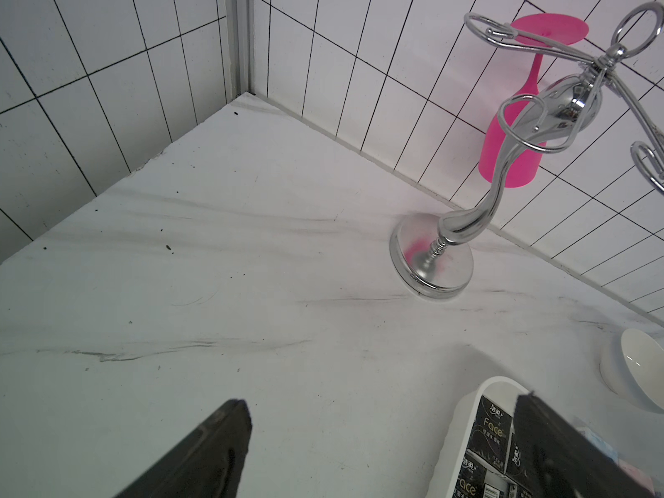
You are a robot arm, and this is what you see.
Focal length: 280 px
gripper pushed 400 millimetres where it points... still short of the chrome stand near (430, 251)?
No.

hmm, the chrome stand near (430, 251)... left of my hand or right? Tell me briefly.
Right, judging by the image.

